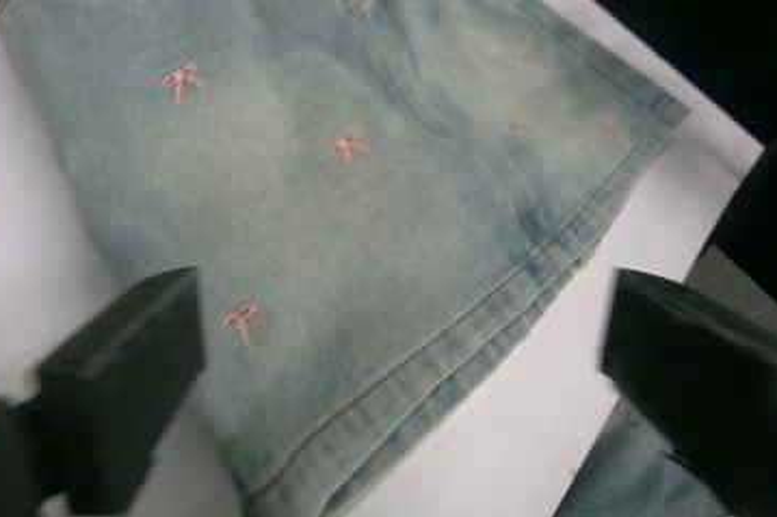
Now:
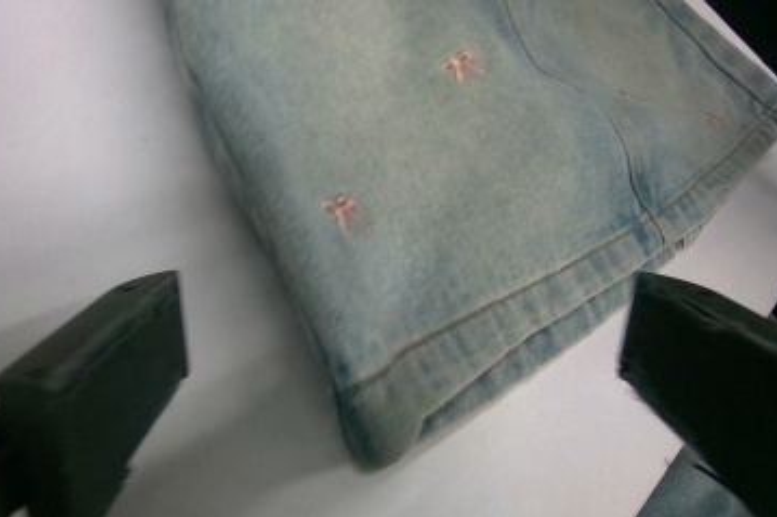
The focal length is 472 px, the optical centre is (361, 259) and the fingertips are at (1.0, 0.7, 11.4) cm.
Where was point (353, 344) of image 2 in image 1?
[254, 453]
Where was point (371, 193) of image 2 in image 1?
[272, 292]
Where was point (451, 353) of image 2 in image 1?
[355, 428]
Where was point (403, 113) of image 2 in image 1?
[299, 203]
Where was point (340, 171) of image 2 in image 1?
[242, 279]
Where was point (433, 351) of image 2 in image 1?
[337, 431]
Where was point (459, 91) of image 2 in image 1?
[348, 173]
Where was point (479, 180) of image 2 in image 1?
[372, 257]
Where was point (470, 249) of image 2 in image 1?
[368, 326]
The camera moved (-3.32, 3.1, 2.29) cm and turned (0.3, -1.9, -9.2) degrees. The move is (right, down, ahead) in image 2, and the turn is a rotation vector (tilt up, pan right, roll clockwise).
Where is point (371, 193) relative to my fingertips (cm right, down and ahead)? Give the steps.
Same point in image 1: (272, 292)
Lens distortion: small
With the camera's turn undone = (272, 292) rotated by (-0.3, 1.9, 9.2) degrees = (284, 281)
Shift in y = 281 − 193 = 88 px
Pixels from centre = 281 − 259 = 22 px
Depth = (focal length × move down − pixels from centre × move ahead) / shift = (472 × 3.1 − 22 × 2.29) / 88 = (1463.2 − 50.38) / 88 = 1412.82 / 88 = 16.1 cm
Right of the camera = (x − centre x) × depth / focal length = (371 − 361) × 16.1 / 472 = 0.3 cm
Down from the camera = (y − centre y) × depth / focal length = (193 − 259) × 16.1 / 472 = -2.3 cm
Offset = (right, down, depth) − fingertips = (0.3, -2.3, 16.1) − (1.0, 0.7, 11.4) = (-0.7, -3.0, 4.7) cm
Between the fingers? no
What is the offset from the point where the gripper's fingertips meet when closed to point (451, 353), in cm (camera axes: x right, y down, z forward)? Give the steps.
Same point in image 1: (355, 428)
Lens distortion: small
With the camera's turn undone = (355, 428) rotated by (-0.3, 1.9, 9.2) degrees = (343, 429)
Shift in x = 343 − 451 = -108 px
Pixels from centre = 343 − 361 = -18 px
Depth = (focal length × move right − pixels from centre × move ahead) / shift = (472 × (-3.32) − (-18) × 2.29) / (-108) = (-1567.04 − (-41.22)) / (-108) = -1525.82 / (-108) = 14.1 cm
Right of the camera = (x − centre x) × depth / focal length = (451 − 361) × 14.1 / 472 = 2.7 cm
Down from the camera = (y − centre y) × depth / focal length = (353 − 259) × 14.1 / 472 = 2.8 cm
Offset = (right, down, depth) − fingertips = (2.7, 2.8, 14.1) − (1.0, 0.7, 11.4) = (1.7, 2.1, 2.7) cm
Between the fingers? no
